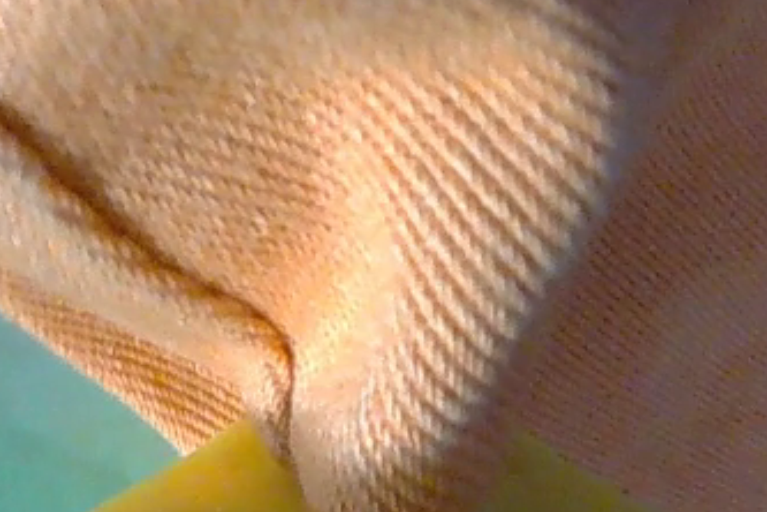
the trousers at column 385, row 91 distance (gripper tips) (inches) = 1.7
